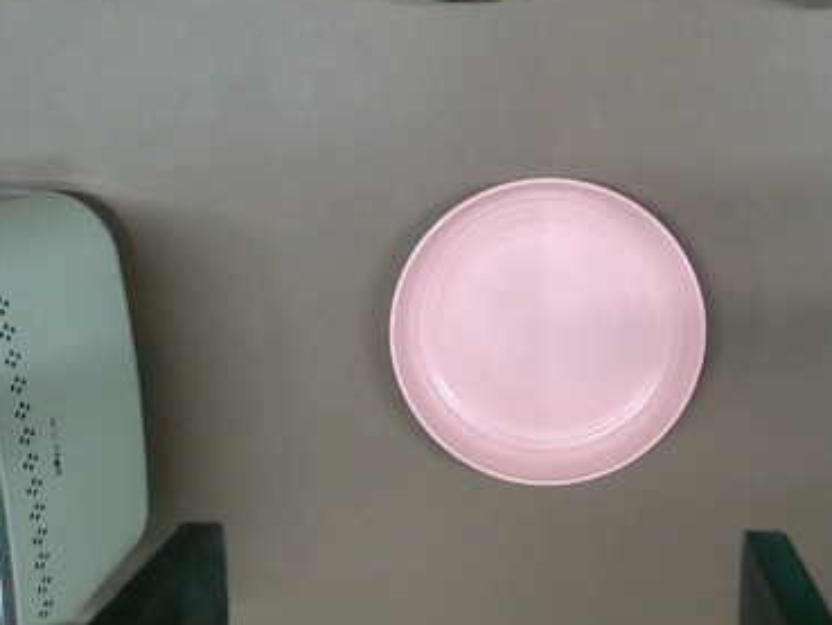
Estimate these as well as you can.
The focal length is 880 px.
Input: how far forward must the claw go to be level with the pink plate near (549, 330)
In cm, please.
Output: 40.3 cm.
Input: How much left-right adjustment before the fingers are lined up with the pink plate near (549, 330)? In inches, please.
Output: Right 0.6 in.
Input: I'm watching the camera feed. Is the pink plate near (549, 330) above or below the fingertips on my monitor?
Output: Above.
